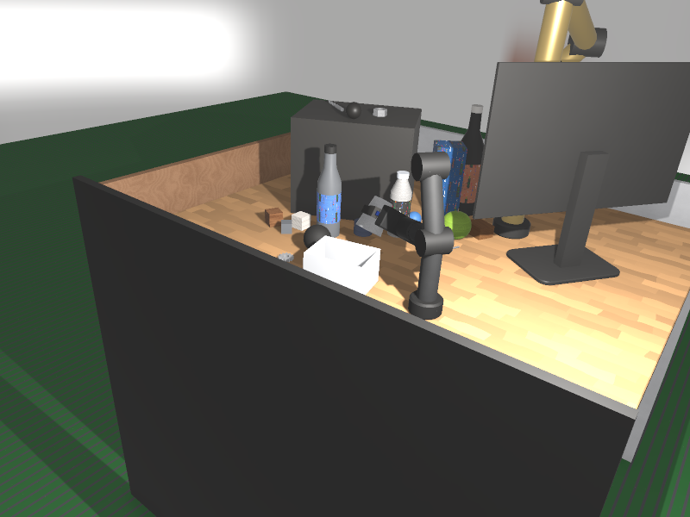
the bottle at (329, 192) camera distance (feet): 4.5
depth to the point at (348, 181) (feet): 4.9
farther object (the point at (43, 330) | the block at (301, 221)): point at (43, 330)
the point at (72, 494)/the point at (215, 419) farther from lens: point at (72, 494)
